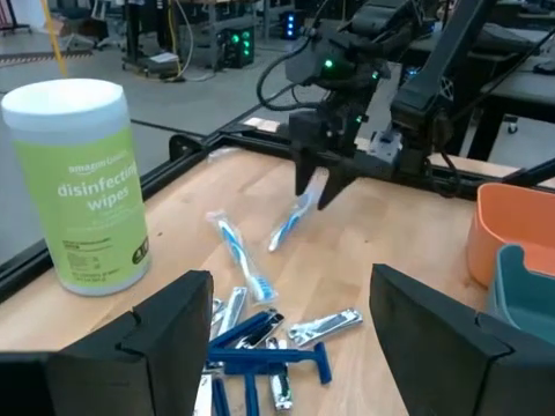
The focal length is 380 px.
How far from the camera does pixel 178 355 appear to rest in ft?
0.237

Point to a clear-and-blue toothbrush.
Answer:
[238, 257]

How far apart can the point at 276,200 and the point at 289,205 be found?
24 mm

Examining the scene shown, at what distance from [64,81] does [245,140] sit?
0.421m

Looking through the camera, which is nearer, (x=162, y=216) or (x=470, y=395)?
(x=470, y=395)

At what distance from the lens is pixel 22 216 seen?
1.929 meters

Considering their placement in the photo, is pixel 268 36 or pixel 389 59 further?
pixel 268 36

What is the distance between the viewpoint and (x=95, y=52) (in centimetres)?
514.8

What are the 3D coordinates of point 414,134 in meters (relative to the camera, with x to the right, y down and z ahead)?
(0.224, -0.120, 0.629)

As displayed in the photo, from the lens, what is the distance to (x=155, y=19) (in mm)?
4448

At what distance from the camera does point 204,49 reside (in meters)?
4.634

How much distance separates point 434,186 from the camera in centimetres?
64.4

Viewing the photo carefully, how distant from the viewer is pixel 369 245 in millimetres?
514

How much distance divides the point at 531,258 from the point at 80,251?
55.0 centimetres

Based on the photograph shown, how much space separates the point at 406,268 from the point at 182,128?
9.222 feet

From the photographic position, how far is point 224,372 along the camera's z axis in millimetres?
332

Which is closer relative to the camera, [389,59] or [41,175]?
[41,175]

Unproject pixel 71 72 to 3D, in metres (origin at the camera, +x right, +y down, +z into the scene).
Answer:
(-2.486, -1.635, 4.346)
